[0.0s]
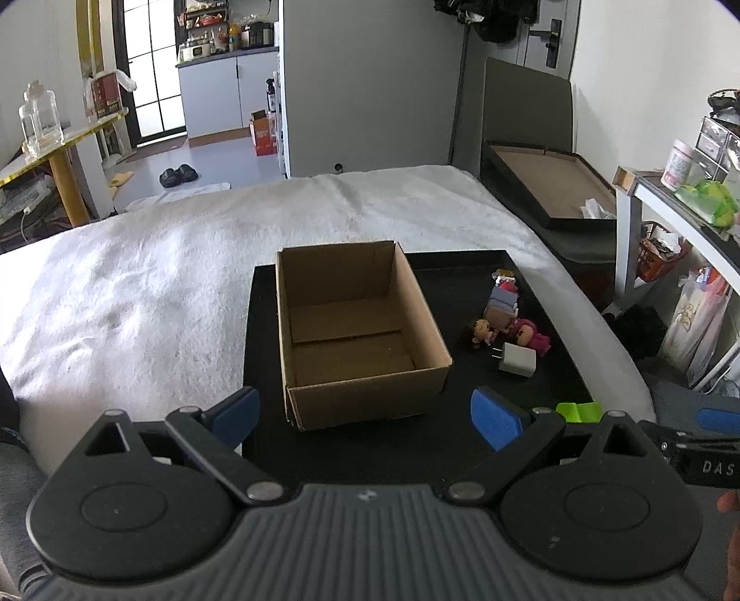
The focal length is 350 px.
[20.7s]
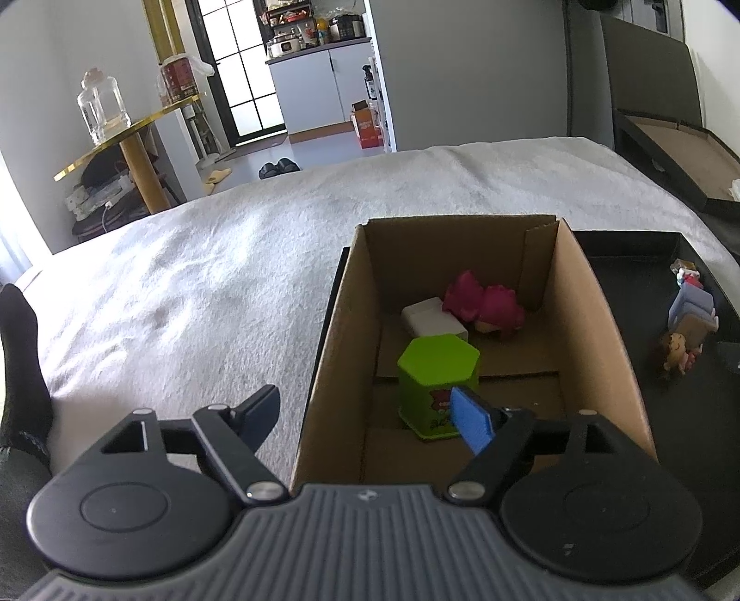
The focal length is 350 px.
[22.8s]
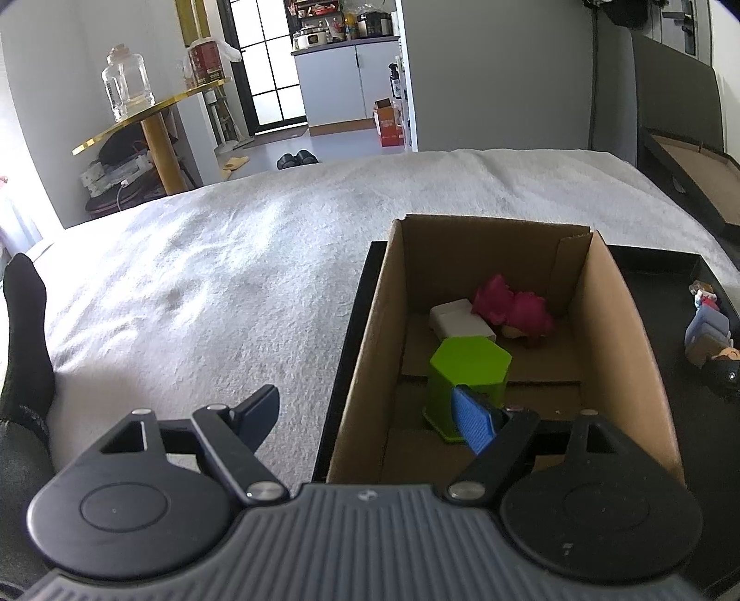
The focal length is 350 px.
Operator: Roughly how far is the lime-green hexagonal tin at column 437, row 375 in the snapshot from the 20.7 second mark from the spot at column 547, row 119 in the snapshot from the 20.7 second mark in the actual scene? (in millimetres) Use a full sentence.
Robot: The distance of the lime-green hexagonal tin at column 437, row 375 in the snapshot from the 20.7 second mark from the spot at column 547, row 119 in the snapshot from the 20.7 second mark is about 1633 millimetres.
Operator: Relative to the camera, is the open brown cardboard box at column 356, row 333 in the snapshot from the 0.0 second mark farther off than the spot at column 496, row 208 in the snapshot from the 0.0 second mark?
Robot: no
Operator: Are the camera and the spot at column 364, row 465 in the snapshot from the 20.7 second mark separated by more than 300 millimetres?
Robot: no
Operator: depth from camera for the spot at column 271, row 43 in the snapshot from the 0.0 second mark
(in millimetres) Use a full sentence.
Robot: Along the camera's viewing axis, the spot at column 271, row 43 in the snapshot from the 0.0 second mark is 2006 millimetres out.
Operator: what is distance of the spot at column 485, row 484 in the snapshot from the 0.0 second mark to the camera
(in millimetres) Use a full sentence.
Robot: The scene depth at the spot at column 485, row 484 in the snapshot from the 0.0 second mark is 61 millimetres.
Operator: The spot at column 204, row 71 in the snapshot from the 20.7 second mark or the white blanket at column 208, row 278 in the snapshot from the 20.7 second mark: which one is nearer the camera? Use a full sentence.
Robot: Depth-wise, of the spot at column 204, row 71 in the snapshot from the 20.7 second mark and the white blanket at column 208, row 278 in the snapshot from the 20.7 second mark, the nearer is the white blanket at column 208, row 278 in the snapshot from the 20.7 second mark.
